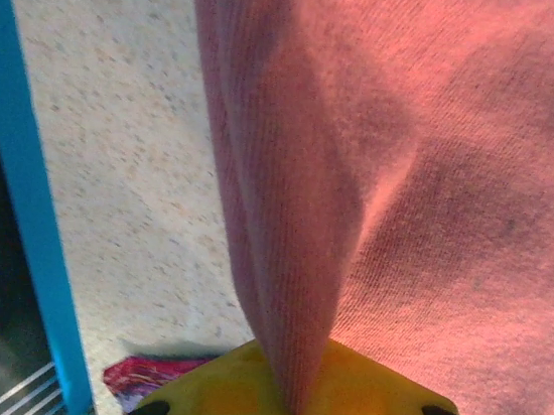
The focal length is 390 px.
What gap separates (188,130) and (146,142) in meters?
0.029

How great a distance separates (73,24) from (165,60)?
2.33 inches

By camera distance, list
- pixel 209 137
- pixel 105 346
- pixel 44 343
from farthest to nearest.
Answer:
pixel 44 343 > pixel 105 346 > pixel 209 137

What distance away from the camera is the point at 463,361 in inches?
5.67

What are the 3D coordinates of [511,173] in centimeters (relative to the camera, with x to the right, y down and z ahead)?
(7.3, -1.1, 12.0)

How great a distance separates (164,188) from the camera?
0.197 m

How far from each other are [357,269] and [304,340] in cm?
6.9

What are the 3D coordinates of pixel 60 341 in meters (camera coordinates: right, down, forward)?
(-0.198, 0.123, 0.359)

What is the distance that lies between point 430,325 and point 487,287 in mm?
25

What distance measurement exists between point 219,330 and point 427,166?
14.4 cm

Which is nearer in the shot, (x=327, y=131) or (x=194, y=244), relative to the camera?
(x=327, y=131)

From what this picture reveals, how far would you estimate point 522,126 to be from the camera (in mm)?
115

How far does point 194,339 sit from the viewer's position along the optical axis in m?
0.228

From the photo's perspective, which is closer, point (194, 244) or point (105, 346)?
point (194, 244)

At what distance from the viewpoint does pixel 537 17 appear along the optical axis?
105 millimetres

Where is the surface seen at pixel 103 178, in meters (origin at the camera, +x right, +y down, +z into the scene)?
(-0.096, -0.016, 0.220)

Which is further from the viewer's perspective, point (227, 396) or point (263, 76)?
point (263, 76)

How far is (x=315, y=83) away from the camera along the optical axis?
124mm

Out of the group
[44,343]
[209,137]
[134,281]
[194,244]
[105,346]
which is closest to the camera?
[209,137]

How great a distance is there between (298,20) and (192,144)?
7.9 cm

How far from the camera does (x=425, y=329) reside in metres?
0.145

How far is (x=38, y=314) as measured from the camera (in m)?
0.337

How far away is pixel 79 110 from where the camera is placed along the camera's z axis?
21.0cm
